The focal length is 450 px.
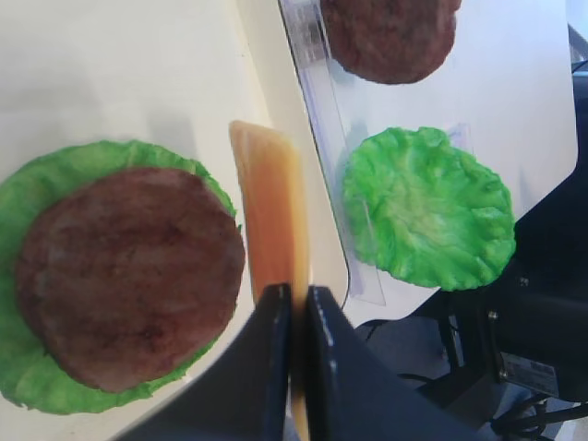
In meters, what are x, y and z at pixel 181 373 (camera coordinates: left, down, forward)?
(0.054, 0.073, 0.221)

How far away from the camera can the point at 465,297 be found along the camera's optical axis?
1.507ft

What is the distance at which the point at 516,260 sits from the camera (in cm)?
52.5

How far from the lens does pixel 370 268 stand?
1.035 feet

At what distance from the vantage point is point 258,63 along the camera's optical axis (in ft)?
0.843

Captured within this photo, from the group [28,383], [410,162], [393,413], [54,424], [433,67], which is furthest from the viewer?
[410,162]

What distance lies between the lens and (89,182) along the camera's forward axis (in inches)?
7.07

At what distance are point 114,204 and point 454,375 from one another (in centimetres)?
41.3

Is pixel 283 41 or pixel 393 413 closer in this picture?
pixel 393 413

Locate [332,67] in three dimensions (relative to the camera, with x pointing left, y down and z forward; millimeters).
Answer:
(-26, -102, 298)

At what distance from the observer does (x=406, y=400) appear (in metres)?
0.069

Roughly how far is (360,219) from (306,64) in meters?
0.107

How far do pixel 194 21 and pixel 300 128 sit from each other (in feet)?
0.266

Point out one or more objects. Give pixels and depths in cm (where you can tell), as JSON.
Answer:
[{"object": "cheese", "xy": [271, 220]}, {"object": "meat patty", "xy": [127, 276], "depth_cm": 18.2}]

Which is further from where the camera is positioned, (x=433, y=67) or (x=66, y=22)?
(x=433, y=67)

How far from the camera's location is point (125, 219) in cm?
18.0

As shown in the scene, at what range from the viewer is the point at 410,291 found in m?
0.380
